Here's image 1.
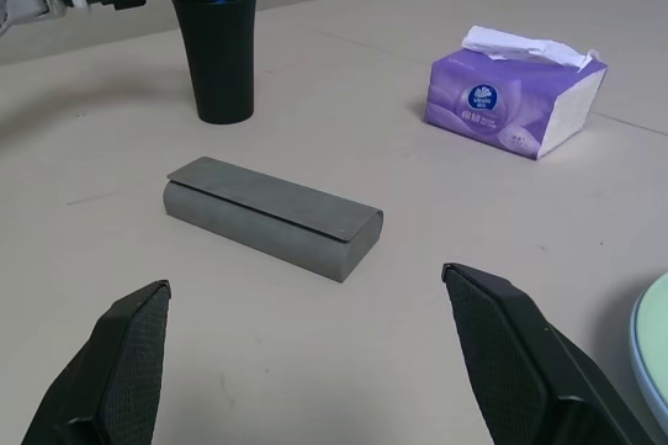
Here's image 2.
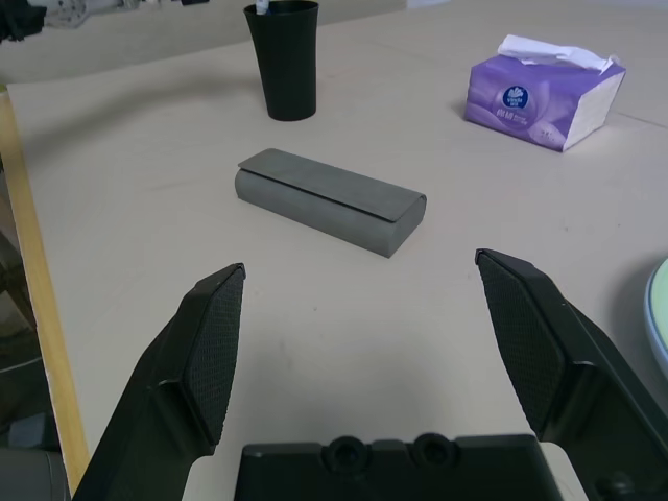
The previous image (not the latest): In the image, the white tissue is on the right.
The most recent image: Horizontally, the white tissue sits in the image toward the right.
